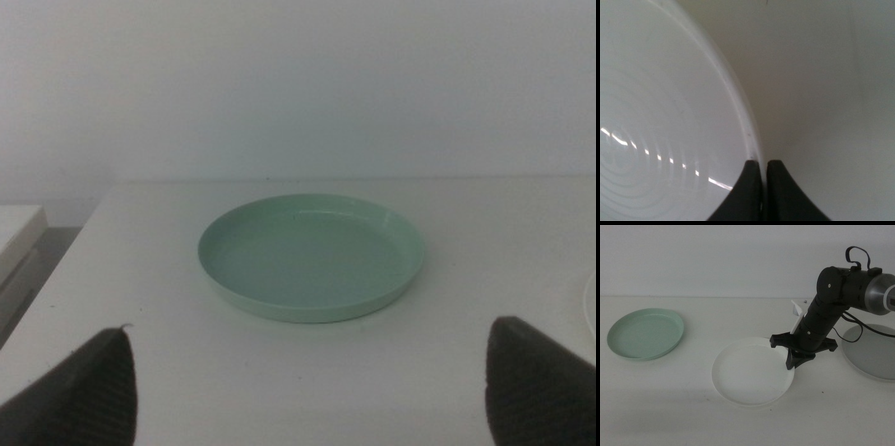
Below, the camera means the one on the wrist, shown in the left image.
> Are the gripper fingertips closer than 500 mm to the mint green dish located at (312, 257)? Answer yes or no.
Yes
